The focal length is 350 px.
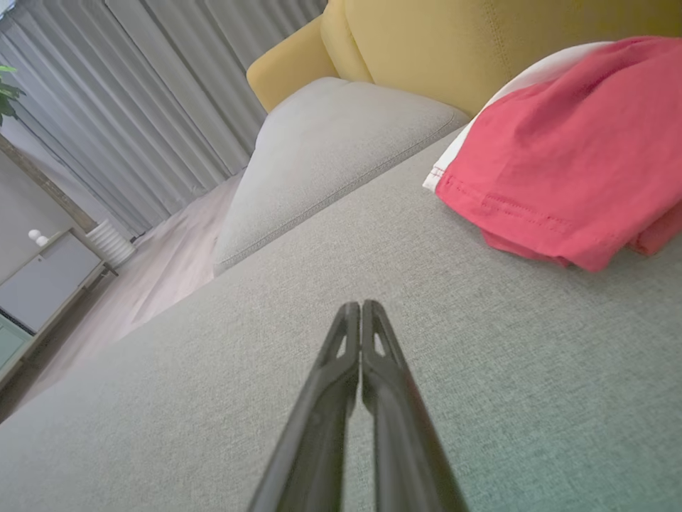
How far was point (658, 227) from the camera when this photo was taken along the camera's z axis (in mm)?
161

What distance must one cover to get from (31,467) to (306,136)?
0.831 m

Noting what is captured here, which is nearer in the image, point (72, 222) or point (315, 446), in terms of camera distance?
point (315, 446)

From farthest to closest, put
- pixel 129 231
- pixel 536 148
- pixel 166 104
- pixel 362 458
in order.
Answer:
pixel 129 231 → pixel 166 104 → pixel 536 148 → pixel 362 458

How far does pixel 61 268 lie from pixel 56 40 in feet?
6.877

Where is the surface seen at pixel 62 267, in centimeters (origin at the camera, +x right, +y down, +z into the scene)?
(-195.6, 7.9, 250.2)

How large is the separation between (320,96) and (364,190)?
1.301 m

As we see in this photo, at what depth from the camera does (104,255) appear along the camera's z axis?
292.8cm

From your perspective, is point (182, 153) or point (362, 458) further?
point (182, 153)

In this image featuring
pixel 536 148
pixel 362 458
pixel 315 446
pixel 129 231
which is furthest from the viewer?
pixel 129 231

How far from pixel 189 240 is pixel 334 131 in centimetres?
203.0

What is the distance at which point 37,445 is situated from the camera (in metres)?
0.352

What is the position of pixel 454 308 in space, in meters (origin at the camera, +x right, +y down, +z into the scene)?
(0.066, 0.030, 0.198)

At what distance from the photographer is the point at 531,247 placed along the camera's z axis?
0.581 feet

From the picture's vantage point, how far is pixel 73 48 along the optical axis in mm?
3165

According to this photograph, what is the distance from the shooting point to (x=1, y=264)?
2438 mm

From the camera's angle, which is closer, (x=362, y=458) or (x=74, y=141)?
(x=362, y=458)

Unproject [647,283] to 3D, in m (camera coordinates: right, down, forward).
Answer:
(0.143, 0.012, 0.153)

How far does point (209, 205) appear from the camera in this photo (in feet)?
10.235

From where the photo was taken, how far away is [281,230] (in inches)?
24.97

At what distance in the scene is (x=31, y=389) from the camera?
183.7cm

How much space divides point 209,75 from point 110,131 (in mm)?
1110

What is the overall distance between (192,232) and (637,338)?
2.779 meters
